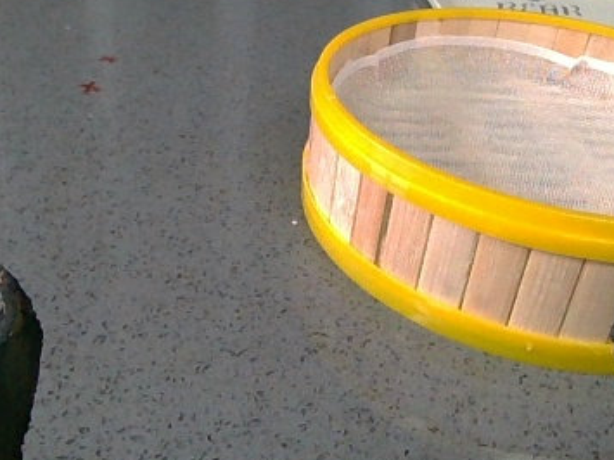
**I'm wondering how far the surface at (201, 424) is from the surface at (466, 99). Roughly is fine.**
roughly 9 inches

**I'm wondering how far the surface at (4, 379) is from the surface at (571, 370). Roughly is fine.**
roughly 9 inches

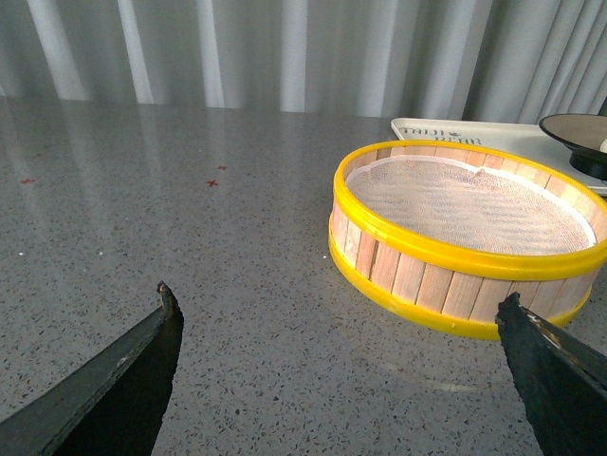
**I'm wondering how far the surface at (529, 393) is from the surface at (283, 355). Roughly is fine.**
roughly 7 inches

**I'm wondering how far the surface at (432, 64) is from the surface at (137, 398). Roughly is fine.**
roughly 30 inches

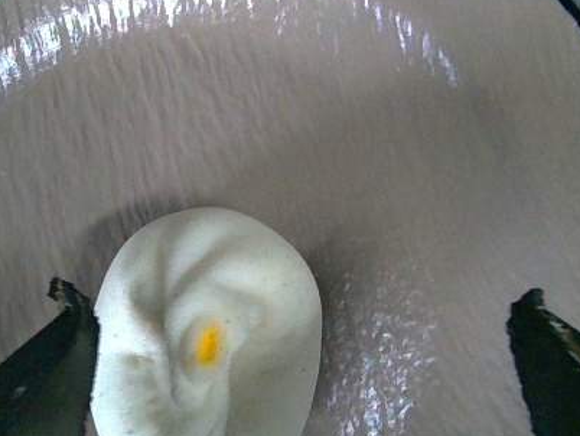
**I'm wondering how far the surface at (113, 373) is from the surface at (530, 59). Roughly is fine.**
roughly 5 inches

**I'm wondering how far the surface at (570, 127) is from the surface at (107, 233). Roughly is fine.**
roughly 5 inches

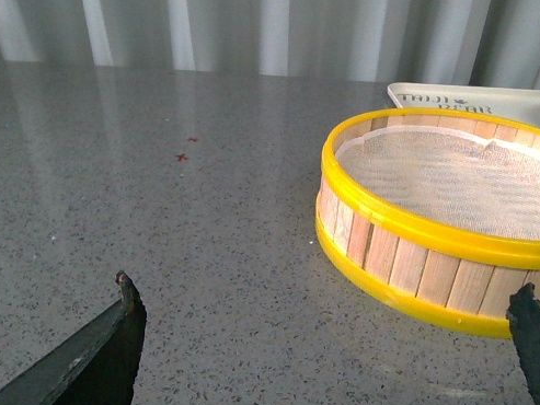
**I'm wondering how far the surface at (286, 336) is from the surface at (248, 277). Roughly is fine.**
roughly 2 inches

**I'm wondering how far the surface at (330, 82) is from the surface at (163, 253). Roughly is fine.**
roughly 20 inches

